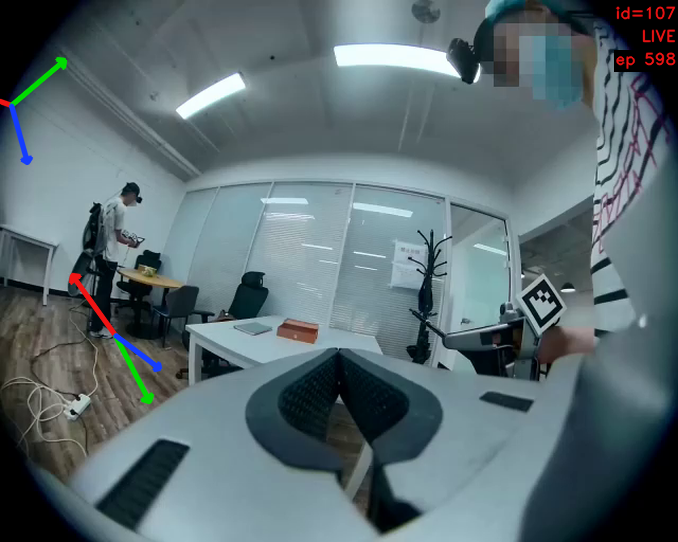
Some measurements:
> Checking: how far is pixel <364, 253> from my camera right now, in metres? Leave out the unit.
1.62
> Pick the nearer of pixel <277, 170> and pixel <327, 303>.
pixel <327, 303>
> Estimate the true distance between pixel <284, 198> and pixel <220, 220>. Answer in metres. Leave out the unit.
1.06
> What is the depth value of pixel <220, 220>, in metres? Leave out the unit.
1.99
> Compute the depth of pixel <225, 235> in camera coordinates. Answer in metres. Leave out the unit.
1.92
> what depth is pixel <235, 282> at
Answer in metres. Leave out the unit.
1.77
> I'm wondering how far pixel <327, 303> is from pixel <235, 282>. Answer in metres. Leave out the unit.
1.19
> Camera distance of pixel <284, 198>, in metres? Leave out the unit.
1.89
